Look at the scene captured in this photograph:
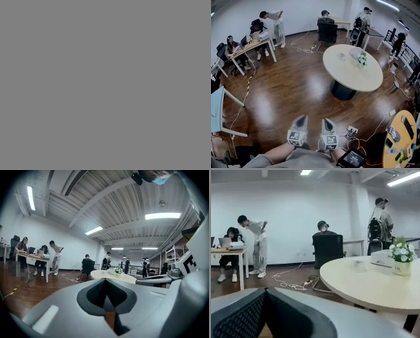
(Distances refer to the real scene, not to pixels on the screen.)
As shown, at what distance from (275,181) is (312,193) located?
117.2cm

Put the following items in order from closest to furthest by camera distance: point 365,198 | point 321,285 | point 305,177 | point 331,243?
point 331,243 → point 321,285 → point 305,177 → point 365,198

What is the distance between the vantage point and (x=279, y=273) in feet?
9.852

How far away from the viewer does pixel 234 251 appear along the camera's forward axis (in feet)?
5.470

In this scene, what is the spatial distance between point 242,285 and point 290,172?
334.1 centimetres

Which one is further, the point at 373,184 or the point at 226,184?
the point at 373,184

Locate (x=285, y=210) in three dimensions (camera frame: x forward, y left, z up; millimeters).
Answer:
(3279, 800, 1253)

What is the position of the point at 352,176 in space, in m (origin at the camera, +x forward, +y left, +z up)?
(3.795, -1.426, 2.487)

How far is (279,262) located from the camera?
3.487m

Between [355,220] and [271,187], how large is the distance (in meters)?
2.908

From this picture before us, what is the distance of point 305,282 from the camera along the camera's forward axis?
8.028ft

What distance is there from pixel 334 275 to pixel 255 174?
3.449 meters

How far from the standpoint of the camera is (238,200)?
2.683 meters

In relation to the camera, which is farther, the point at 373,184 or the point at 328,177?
the point at 373,184

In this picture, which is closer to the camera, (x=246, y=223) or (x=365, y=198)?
(x=246, y=223)

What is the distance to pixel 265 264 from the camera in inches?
106.59

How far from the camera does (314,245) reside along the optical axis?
2094mm

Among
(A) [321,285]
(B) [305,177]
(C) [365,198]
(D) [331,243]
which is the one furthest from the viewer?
(C) [365,198]

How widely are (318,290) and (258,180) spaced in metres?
3.155

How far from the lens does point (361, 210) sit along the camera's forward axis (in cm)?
402.5

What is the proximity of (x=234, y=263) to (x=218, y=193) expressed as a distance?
220.6cm

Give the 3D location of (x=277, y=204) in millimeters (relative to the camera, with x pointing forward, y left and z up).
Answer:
(3156, 1012, 1407)

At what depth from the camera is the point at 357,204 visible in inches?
155.83
